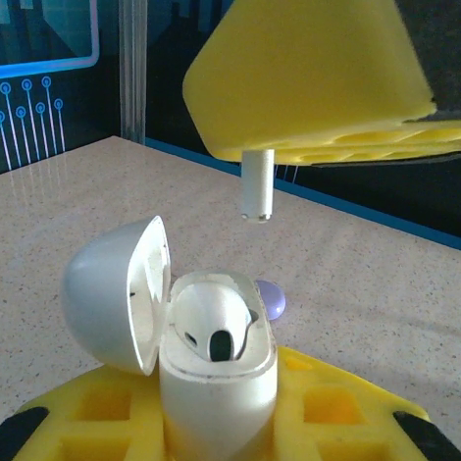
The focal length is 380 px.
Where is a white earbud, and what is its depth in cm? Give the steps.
Pixel: (212, 317)
Opposite edges: (211, 281), (211, 360)
Size in the image = 360 - 281 = 79 px
Real size ≈ 1.3 cm
Depth = focal length × real size / size in the image = 380 × 1.3 / 79 = 6.3 cm
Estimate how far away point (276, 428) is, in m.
0.058
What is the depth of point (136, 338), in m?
0.062
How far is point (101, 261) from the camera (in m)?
0.063
